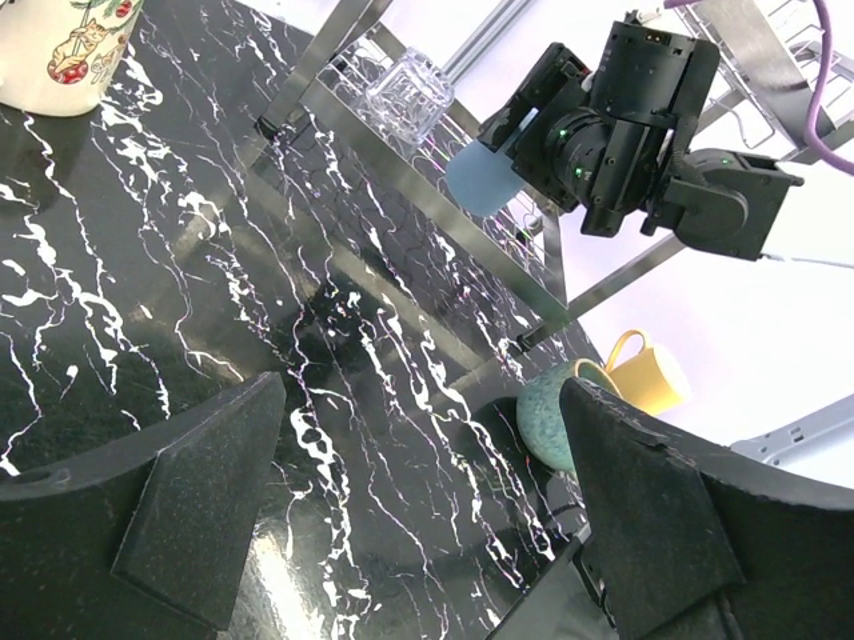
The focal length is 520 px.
The forward distance from the fingertips along the gripper's axis to the teal mug @ (538, 416) is 18.1 cm.
Taken left-right from the claw, the teal mug @ (538, 416) is located 10.8 cm right.
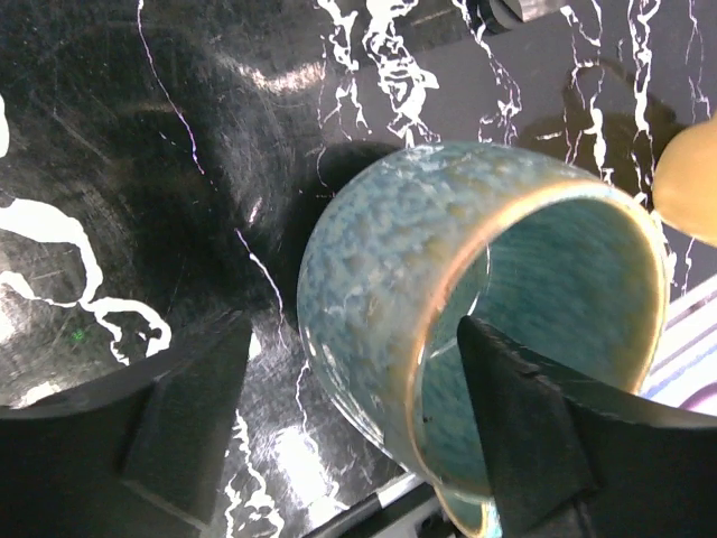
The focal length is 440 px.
The forward distance from the fingertips along the gripper's axis to the teal glazed mug @ (539, 262) is 2.9 cm.
Taken left-right from the claw, the teal glazed mug @ (539, 262) is located 7.0 cm right.
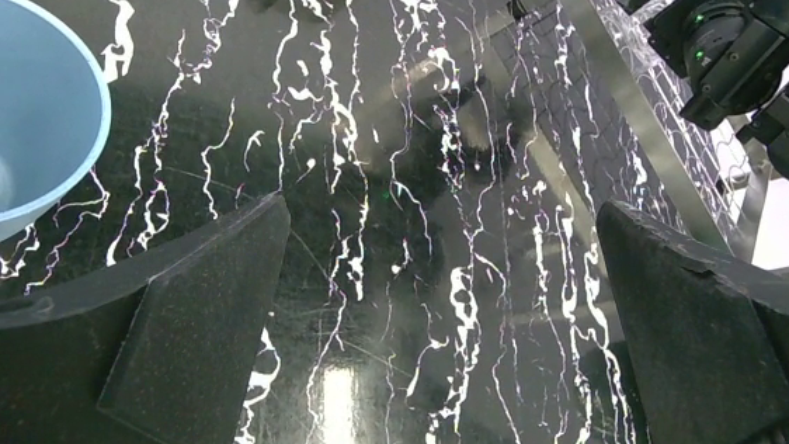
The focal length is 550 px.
The forward distance from the fingertips along the gripper's axis to the small light-blue cup @ (52, 90) is 5.9 cm.
Taken left-right from the claw, the small light-blue cup @ (52, 90) is located 14.2 cm left.
